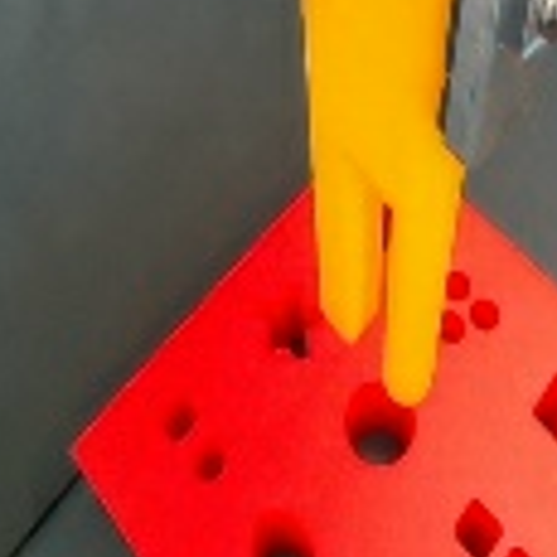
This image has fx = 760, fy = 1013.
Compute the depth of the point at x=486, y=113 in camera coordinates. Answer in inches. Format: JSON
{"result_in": 4.9}

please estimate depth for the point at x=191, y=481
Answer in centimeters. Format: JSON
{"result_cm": 39.2}

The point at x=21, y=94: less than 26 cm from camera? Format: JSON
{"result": false}

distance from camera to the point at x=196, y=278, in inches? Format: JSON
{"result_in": 18.6}

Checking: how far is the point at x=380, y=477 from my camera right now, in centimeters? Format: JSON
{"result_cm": 38.3}

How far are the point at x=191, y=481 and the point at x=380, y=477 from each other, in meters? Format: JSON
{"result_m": 0.094}

